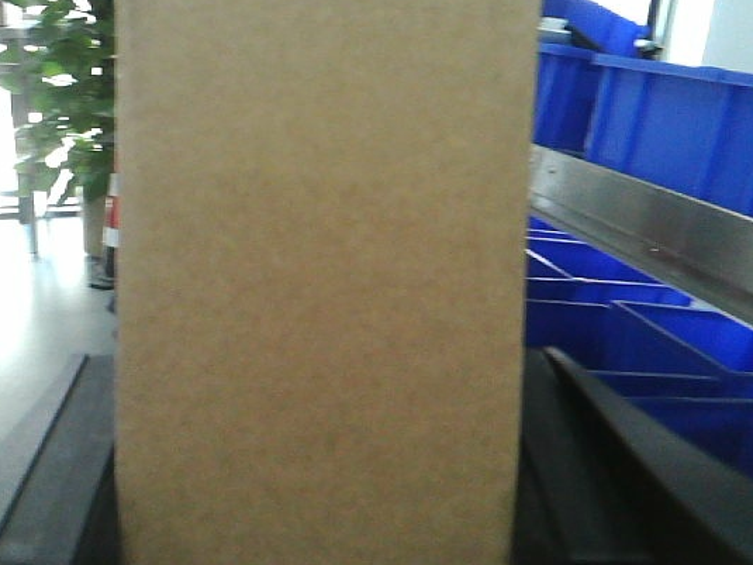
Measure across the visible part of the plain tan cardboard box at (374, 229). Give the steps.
True span ≈ 5.3 cm
Endpoints: (123, 229), (524, 229)
Span in pixels = 524 - 123 = 401 px
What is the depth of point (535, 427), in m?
0.089
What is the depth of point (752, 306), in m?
0.654
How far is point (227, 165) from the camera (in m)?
0.084
